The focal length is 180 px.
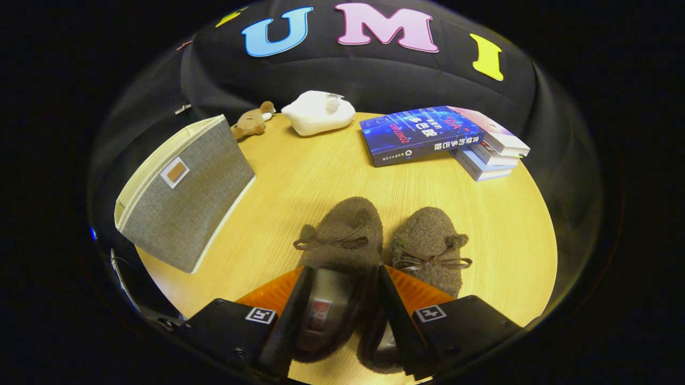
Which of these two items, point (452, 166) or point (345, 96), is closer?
point (452, 166)

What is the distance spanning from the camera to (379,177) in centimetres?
32.4

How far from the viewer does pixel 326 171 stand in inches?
13.51

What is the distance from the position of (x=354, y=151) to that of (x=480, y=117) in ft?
1.318

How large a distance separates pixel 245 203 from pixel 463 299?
355mm

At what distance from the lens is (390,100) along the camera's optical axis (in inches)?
21.71

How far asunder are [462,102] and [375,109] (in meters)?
0.363

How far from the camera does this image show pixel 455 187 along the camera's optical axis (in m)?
0.299

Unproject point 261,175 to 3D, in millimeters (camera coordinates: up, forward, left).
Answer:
(61, 353, 188)

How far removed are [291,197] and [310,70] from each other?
23.30 inches

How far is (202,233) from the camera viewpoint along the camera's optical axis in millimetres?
218

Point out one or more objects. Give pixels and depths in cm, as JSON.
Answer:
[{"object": "plush toy", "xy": [253, 121], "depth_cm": 47.1}, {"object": "round wooden table", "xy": [332, 177], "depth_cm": 33.2}]

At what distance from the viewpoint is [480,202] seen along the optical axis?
270 mm

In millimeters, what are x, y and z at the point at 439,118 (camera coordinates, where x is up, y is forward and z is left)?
(225, 341, -223)

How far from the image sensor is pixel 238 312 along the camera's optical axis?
0.183ft

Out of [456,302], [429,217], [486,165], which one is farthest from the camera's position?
[486,165]

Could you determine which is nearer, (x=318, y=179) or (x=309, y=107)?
(x=318, y=179)

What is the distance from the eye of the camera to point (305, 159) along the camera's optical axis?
0.377 meters
